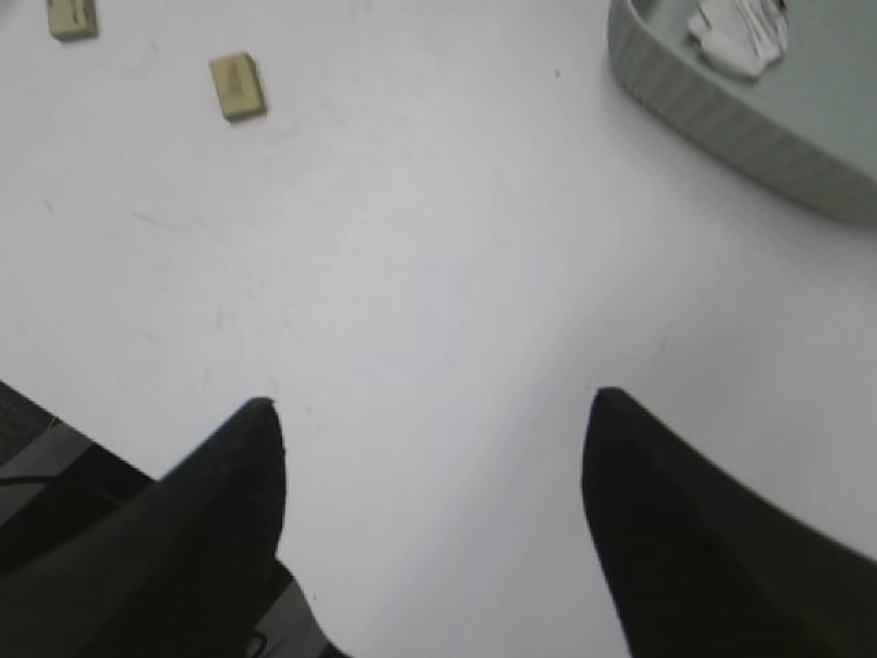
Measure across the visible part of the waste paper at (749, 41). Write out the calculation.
True size ≈ 4.5 cm
Endpoints: (694, 41), (787, 41)
Apparent size = 787 - 694 = 93 px
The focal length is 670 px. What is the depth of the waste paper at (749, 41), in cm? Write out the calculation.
Depth = focal length × true size / apparent size = 670 × 4.5 / 93 = 32.4 cm
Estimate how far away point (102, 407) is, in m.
0.37
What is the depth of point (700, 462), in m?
0.09
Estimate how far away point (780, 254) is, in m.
0.35
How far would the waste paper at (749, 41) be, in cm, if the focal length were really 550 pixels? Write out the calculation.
Depth = focal length × true size / apparent size = 550 × 4.5 / 93 = 26.6 cm
